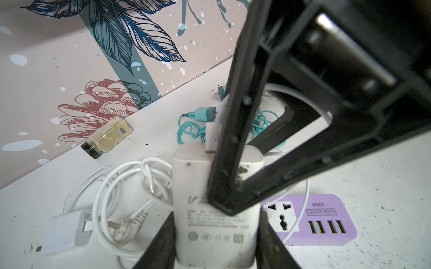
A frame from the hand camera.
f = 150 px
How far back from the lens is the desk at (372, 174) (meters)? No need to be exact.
Roughly 0.24 m.
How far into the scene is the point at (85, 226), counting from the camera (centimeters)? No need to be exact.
It's roughly 24 cm from the lens.
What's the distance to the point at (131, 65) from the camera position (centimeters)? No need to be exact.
Maybe 46 cm.
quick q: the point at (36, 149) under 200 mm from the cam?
nope
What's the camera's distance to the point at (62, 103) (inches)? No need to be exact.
16 in from the camera.
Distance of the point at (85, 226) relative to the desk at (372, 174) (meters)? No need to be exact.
0.47 m
